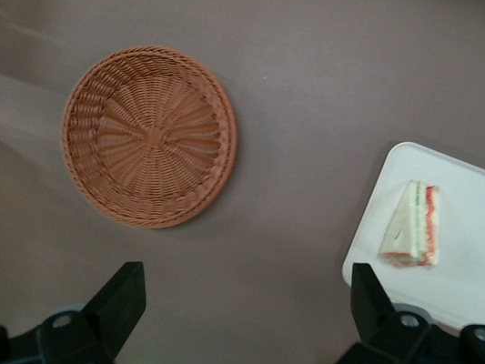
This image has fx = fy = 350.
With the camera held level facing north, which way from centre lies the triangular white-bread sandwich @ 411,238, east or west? East
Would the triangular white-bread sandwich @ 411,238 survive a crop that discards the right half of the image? No
